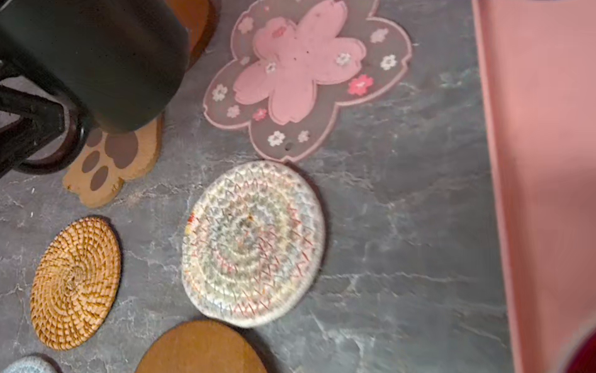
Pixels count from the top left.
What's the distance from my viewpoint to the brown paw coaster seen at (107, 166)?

36.4 cm

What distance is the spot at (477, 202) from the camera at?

25.0 cm

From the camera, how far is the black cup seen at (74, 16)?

16.6 cm

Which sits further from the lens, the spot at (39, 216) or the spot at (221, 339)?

the spot at (39, 216)

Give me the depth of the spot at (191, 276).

28.6 cm

